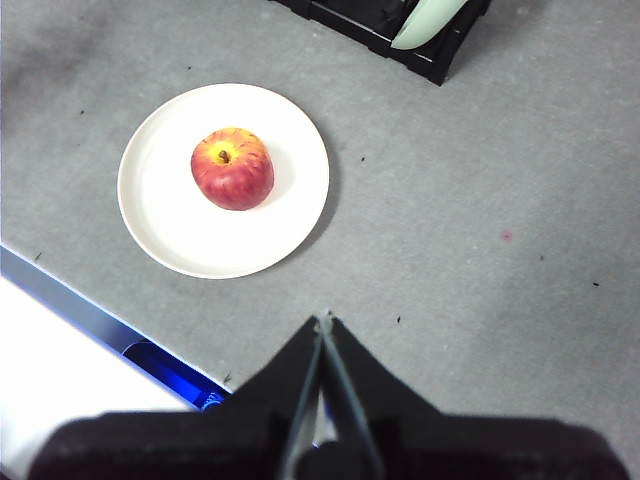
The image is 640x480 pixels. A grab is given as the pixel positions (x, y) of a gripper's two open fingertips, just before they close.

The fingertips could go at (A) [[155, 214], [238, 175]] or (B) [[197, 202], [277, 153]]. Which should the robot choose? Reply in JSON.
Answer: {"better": "B", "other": "finger_hits_object"}

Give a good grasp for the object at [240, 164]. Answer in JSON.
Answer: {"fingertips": [[190, 194], [278, 153]]}

